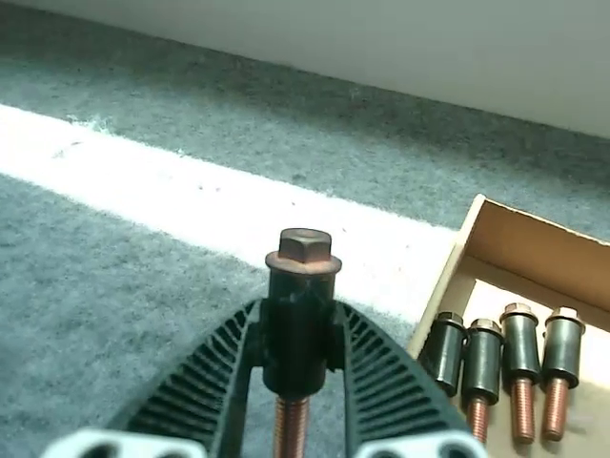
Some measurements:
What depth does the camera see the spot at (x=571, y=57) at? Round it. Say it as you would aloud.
Thirty-eight centimetres
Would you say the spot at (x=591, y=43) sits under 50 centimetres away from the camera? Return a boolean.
True
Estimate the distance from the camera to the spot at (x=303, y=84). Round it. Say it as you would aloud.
Forty-five centimetres
